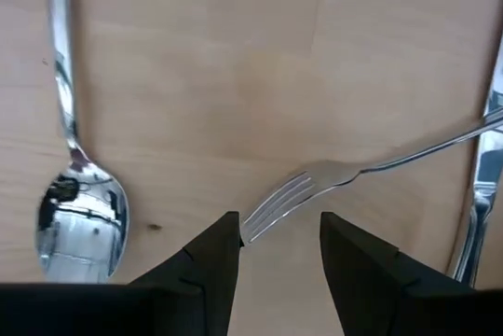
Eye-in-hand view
How far left or right of the fingertips is the spoon seen at (81, 210)?
Estimate: 0.075 meters to the left.
The table knife seen at (489, 141): lateral and vertical shift needed to align the TCP?
Needs 0.097 meters to the right and 0.020 meters up to point at the table knife seen at (489, 141).
How far must you still advance to be level with the table knife seen at (489, 141)?
0.035 meters ahead.
How far is it from the fingertips to the fork seen at (290, 196)?
roughly 0.024 meters
